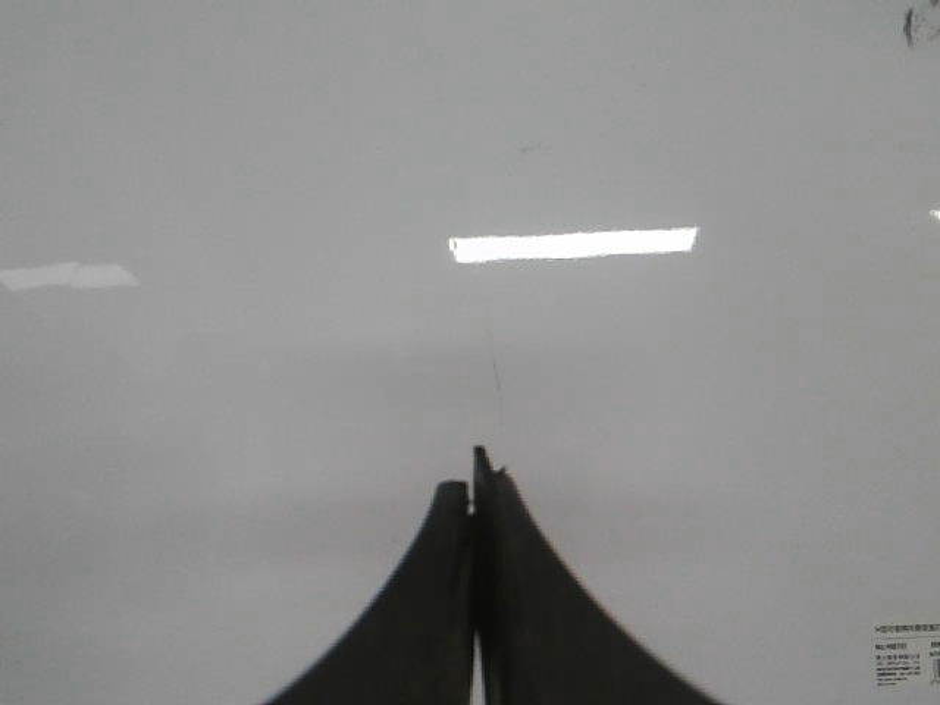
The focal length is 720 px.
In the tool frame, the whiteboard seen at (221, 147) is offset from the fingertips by 0.113 meters left, 0.036 meters up and 0.233 meters forward.
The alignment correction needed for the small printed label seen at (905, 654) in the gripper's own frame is 0.168 meters right and 0.146 meters down.
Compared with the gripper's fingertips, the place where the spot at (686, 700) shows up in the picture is lower.
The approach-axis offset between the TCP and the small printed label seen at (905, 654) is 0.126 meters.
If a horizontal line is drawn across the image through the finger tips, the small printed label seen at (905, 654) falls below it.
